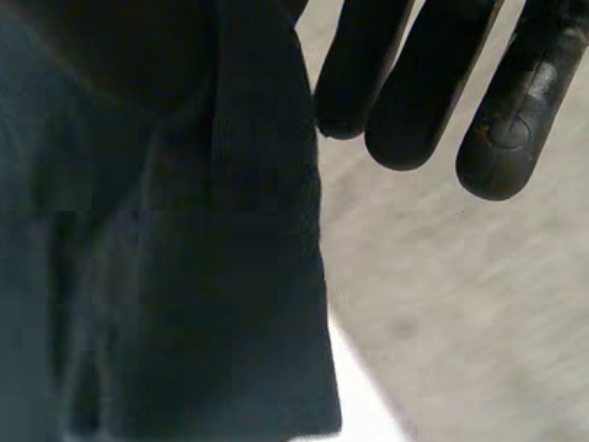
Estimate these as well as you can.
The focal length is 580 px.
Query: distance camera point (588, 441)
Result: 60.2 centimetres
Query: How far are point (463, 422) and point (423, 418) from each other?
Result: 4.7 centimetres
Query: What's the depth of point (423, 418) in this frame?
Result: 69.3 centimetres
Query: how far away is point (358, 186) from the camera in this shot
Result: 73.7 centimetres
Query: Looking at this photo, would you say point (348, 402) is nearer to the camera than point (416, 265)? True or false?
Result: true
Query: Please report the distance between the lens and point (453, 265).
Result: 67.6 centimetres
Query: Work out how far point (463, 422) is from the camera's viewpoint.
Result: 67.0 centimetres
